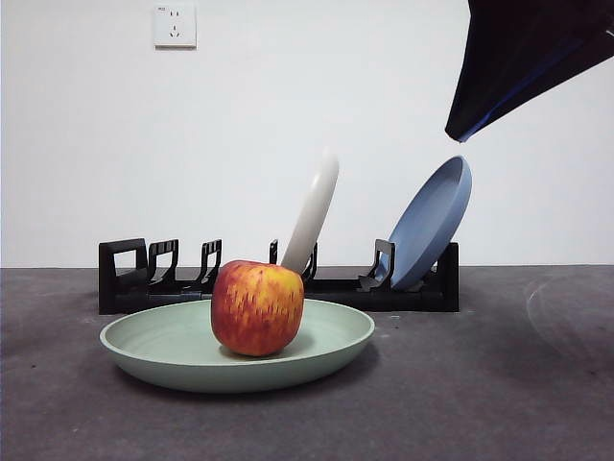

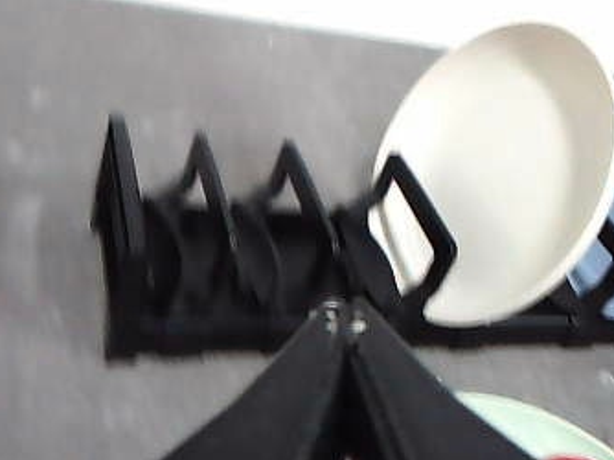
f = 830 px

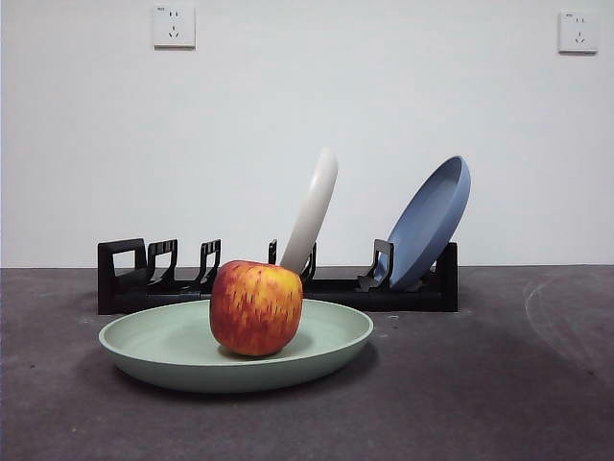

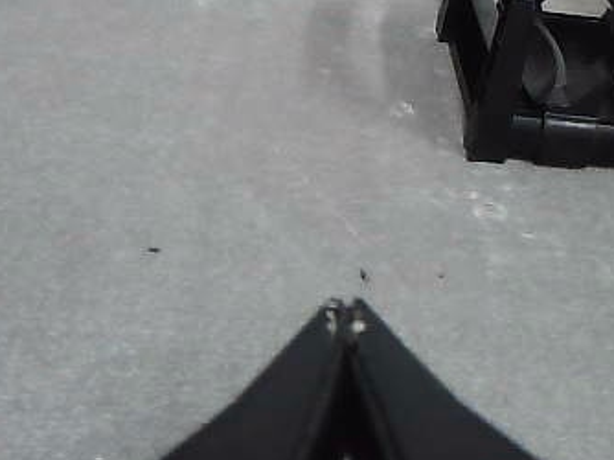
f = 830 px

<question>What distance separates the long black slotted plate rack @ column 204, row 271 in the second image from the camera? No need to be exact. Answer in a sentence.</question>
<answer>The depth of the long black slotted plate rack @ column 204, row 271 in the second image is 0.51 meters.</answer>
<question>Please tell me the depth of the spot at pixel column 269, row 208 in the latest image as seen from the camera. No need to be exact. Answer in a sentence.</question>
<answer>The estimated depth of the spot at pixel column 269, row 208 in the latest image from the camera is 0.32 meters.</answer>
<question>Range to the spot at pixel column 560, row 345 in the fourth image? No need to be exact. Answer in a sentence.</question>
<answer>The camera sees the spot at pixel column 560, row 345 in the fourth image at a depth of 0.29 meters.</answer>
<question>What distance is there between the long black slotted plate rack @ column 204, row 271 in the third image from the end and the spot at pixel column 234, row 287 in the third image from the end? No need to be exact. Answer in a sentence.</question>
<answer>The vector from the long black slotted plate rack @ column 204, row 271 in the third image from the end to the spot at pixel column 234, row 287 in the third image from the end has a length of 0.02 meters.</answer>
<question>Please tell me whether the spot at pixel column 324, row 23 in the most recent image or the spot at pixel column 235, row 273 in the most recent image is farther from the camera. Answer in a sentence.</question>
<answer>Comparing how far the spot at pixel column 324, row 23 in the most recent image and the spot at pixel column 235, row 273 in the most recent image are from the camera, the farther is the spot at pixel column 324, row 23 in the most recent image.</answer>
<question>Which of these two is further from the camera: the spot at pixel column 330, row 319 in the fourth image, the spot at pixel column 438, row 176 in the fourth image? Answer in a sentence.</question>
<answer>From the camera's viewpoint, the farther of the spot at pixel column 330, row 319 in the fourth image and the spot at pixel column 438, row 176 in the fourth image is the spot at pixel column 438, row 176 in the fourth image.</answer>
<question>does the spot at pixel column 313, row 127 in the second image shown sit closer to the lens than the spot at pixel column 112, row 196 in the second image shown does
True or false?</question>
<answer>false</answer>
